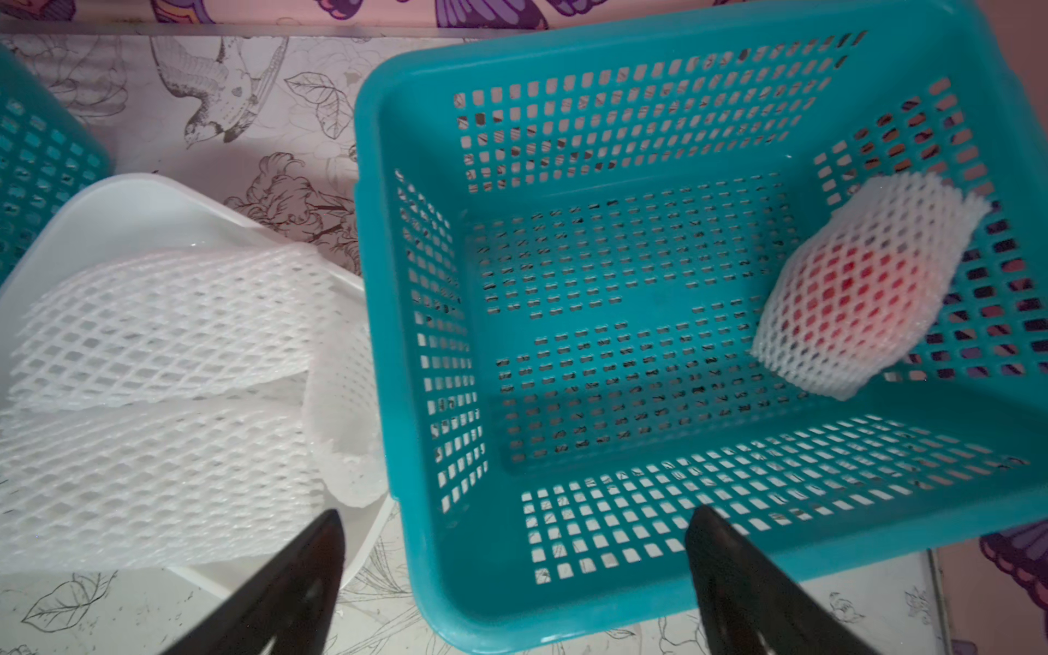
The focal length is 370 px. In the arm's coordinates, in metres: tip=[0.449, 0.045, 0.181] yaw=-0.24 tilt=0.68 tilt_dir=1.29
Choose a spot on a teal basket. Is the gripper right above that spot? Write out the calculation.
Teal basket: pixel (602, 176)
Going straight down, the gripper lands at: (509, 455)
Gap right in the picture: about 0.068 m
Gap up in the picture: about 0.192 m
Picture right, in the arm's axes = (cos(yaw), sin(yaw)) = (cos(-0.24), sin(-0.24)) = (0.971, -0.238)
Picture up, in the arm's axes = (-sin(yaw), cos(yaw)) = (0.238, 0.971)
Move = gap right * picture right + gap up * picture up = 0.068 * (0.971, -0.238) + 0.192 * (0.238, 0.971) = (0.112, 0.170) m
New position = tip + move = (0.449, 0.045) + (0.112, 0.170) = (0.561, 0.215) m
Length of the move = sqrt(0.112^2 + 0.170^2) = 0.204 m
Lined up (within 0.02 m)? 0.204 >= 0.02, so no
